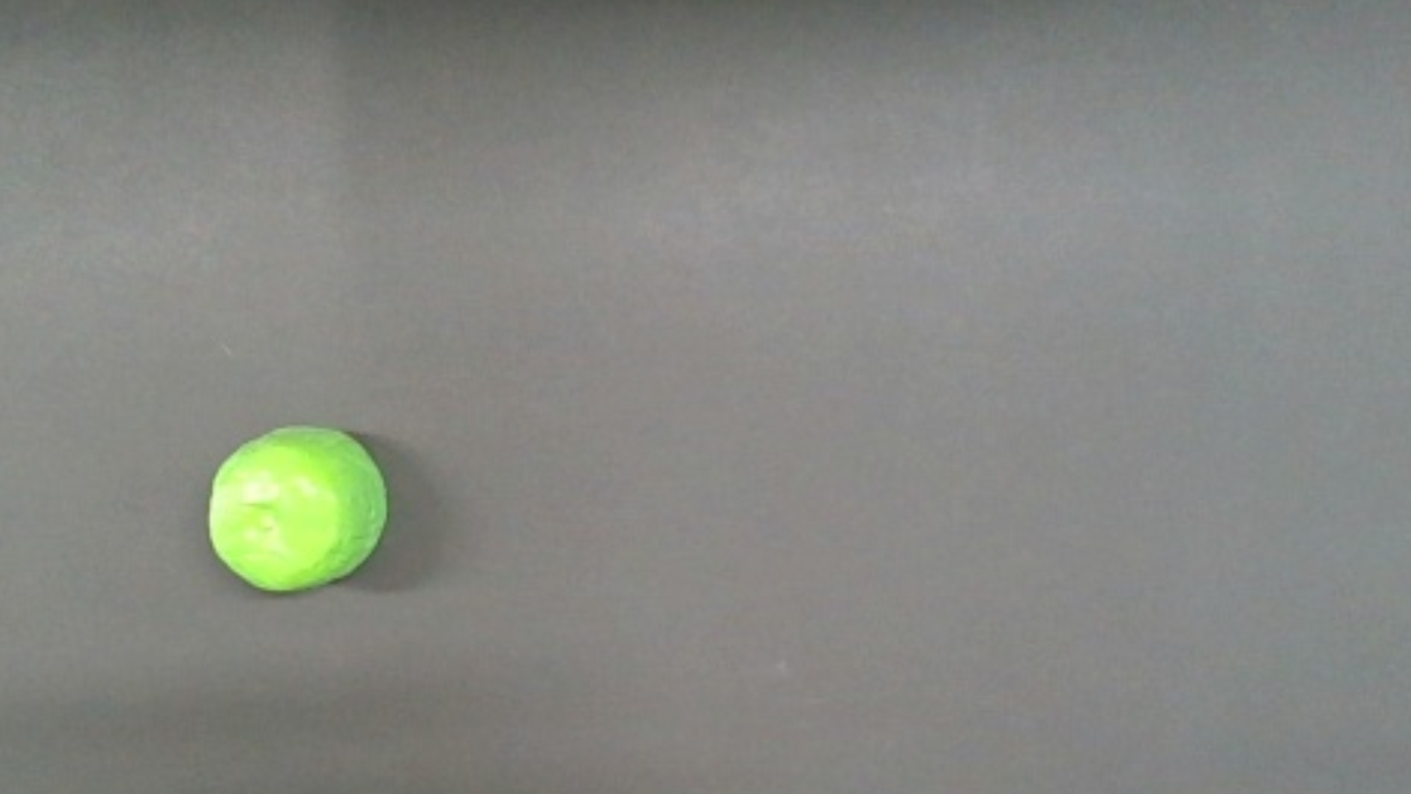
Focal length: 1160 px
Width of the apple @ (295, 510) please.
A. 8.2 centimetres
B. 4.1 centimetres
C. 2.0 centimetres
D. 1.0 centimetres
A.
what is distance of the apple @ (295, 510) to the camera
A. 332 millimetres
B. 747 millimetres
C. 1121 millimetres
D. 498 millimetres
D.
